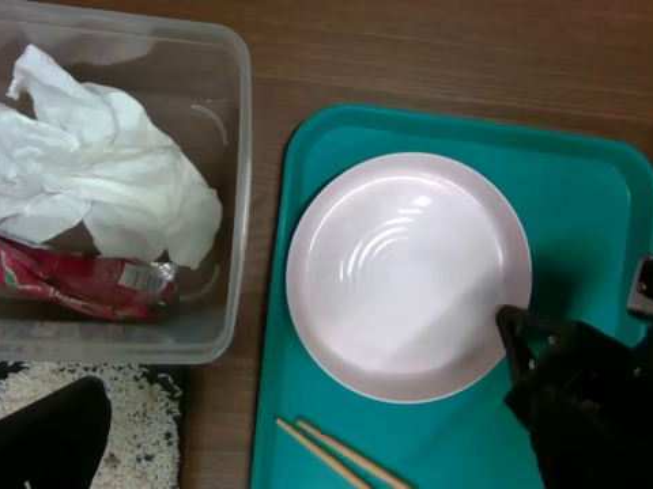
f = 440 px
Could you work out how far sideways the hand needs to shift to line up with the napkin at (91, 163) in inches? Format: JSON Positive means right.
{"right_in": -6.0}
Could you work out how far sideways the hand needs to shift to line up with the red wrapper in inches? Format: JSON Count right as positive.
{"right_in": -6.9}
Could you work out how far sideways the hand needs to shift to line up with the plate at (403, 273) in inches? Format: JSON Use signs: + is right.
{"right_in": 2.5}
